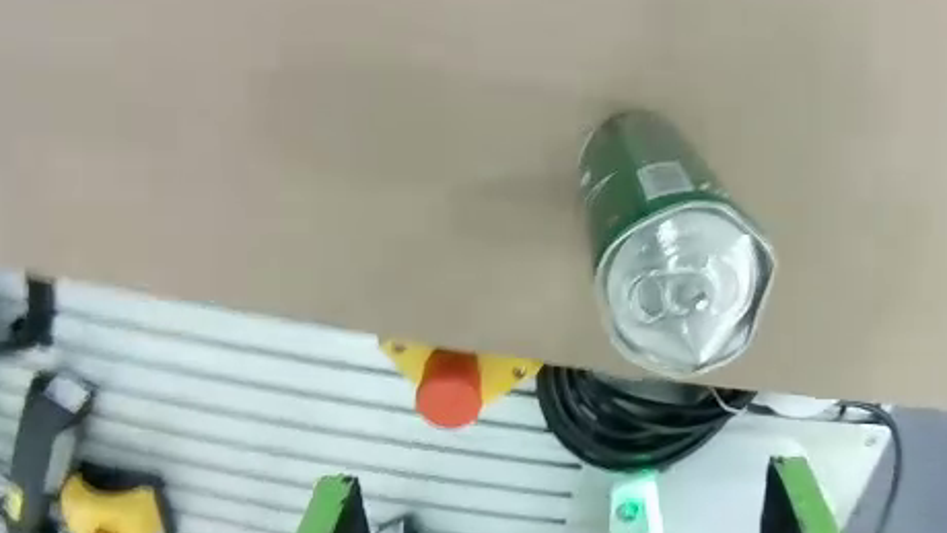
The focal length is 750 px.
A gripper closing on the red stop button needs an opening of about 0.031 m.
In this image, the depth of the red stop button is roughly 0.368 m.
